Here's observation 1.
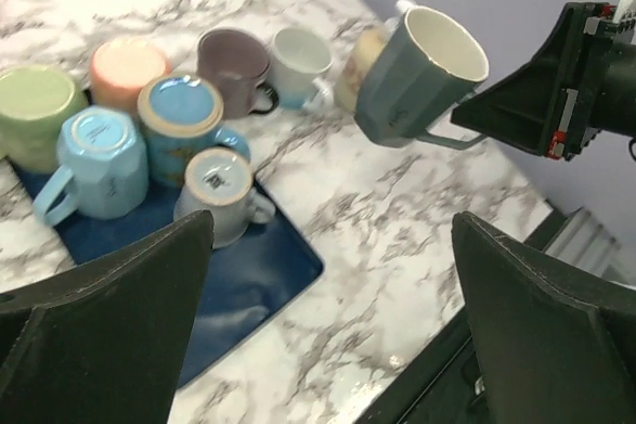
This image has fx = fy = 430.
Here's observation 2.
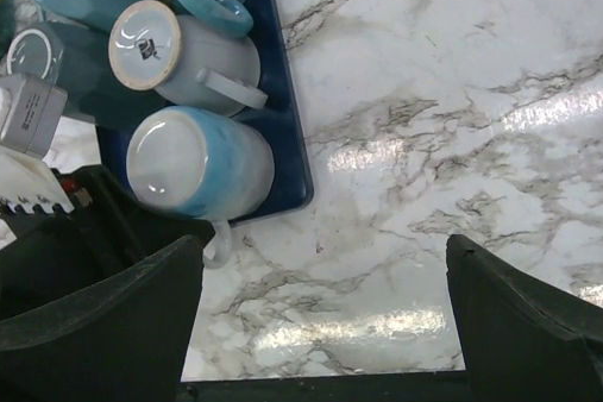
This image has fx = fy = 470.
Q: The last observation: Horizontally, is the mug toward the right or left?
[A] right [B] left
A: [B] left
